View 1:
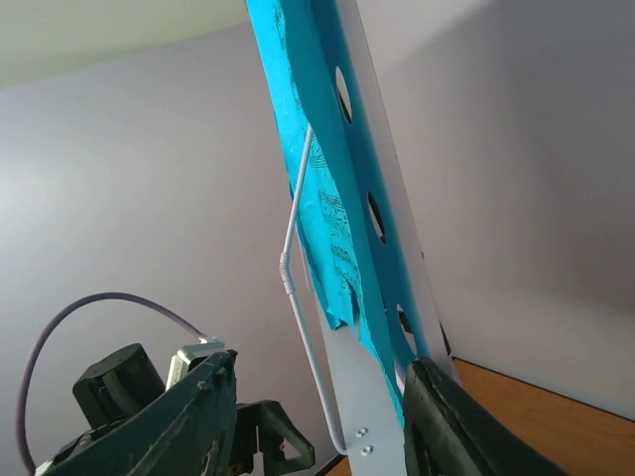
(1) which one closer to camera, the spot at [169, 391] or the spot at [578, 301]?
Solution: The spot at [169, 391]
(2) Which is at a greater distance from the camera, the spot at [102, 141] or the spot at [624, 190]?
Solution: The spot at [102, 141]
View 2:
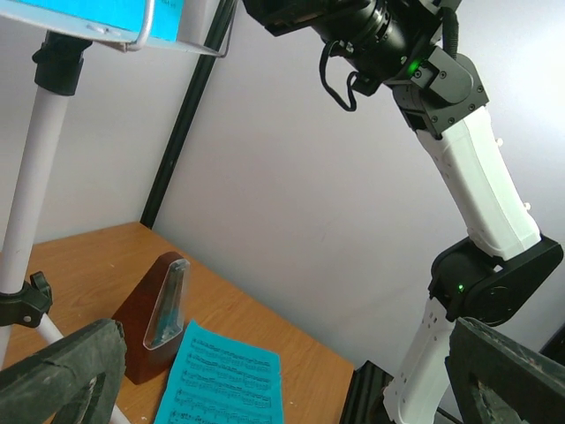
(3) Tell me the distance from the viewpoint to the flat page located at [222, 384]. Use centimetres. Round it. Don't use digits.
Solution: Sixty centimetres
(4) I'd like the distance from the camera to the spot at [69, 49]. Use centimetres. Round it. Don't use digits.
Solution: Twenty-three centimetres
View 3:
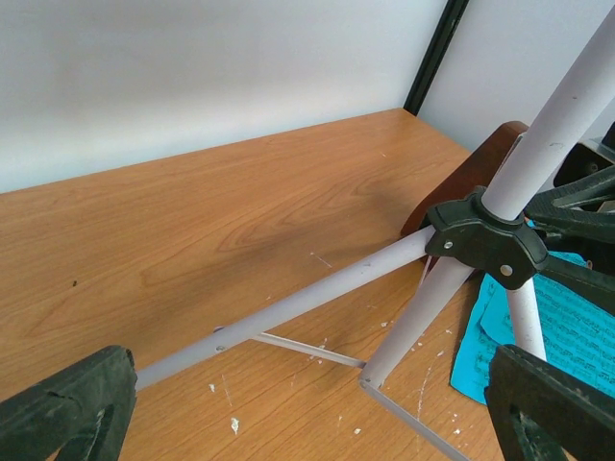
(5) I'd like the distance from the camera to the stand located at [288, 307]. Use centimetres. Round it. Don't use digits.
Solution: Twenty-two centimetres
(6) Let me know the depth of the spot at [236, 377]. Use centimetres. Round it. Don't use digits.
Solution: Thirty-five centimetres
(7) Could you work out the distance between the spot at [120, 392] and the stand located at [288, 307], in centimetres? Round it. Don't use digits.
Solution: Thirteen centimetres
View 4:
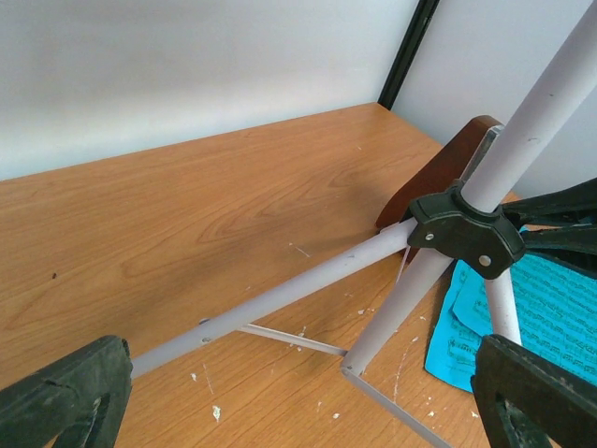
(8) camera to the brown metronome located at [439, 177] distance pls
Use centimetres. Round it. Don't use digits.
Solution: Forty-five centimetres
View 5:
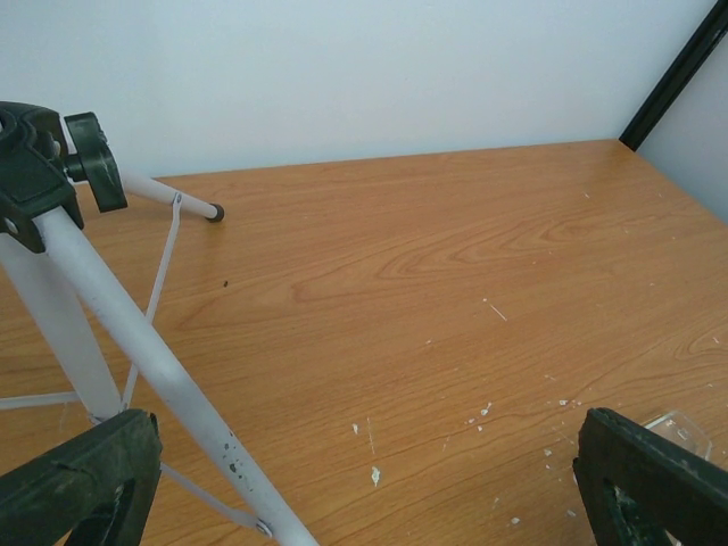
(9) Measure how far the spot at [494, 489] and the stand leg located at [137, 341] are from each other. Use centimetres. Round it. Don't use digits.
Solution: Thirty centimetres
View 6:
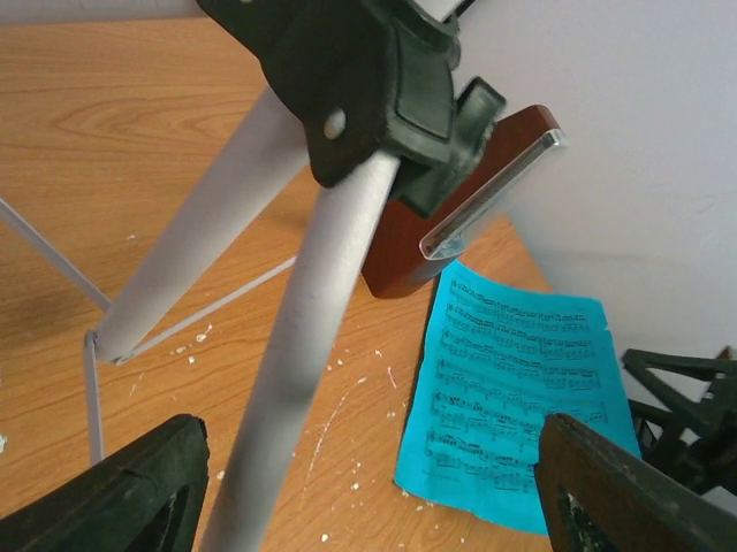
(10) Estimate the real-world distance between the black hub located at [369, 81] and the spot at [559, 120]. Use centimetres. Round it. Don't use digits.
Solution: Seventy-two centimetres
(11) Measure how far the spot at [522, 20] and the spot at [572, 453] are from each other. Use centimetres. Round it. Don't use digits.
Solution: Seventy-eight centimetres
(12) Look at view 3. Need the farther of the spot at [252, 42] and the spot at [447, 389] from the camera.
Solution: The spot at [252, 42]
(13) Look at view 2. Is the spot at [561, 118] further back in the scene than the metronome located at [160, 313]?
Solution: Yes
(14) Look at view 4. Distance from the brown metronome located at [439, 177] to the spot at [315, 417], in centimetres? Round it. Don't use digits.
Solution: Thirty-one centimetres
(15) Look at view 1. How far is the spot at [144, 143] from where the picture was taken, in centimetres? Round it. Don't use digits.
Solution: Seventy-five centimetres
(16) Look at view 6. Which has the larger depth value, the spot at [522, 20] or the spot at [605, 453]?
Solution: The spot at [522, 20]
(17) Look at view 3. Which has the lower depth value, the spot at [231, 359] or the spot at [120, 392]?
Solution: The spot at [120, 392]
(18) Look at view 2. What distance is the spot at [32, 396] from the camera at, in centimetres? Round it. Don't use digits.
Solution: Six centimetres
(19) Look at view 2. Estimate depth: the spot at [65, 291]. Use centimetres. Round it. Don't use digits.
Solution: Sixty-four centimetres
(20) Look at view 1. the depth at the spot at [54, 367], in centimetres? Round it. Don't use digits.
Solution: Sixty-eight centimetres
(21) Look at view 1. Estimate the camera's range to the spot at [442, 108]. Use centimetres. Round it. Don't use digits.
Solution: Seventy-one centimetres
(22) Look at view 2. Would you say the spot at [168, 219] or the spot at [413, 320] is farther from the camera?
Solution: The spot at [168, 219]
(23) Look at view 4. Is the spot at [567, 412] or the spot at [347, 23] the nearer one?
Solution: The spot at [567, 412]
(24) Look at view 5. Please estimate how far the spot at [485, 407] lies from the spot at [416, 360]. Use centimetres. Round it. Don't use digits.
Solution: Seven centimetres
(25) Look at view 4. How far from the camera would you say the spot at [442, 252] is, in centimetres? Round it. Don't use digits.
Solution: Twenty-one centimetres
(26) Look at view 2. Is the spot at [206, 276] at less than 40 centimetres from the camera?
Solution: No
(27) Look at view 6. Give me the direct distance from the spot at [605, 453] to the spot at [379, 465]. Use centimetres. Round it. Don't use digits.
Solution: Twenty-nine centimetres
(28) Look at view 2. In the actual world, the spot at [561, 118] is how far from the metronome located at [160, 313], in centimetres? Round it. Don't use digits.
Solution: Eighty centimetres
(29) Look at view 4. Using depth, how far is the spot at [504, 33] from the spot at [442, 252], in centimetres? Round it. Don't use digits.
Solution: Sixty-nine centimetres
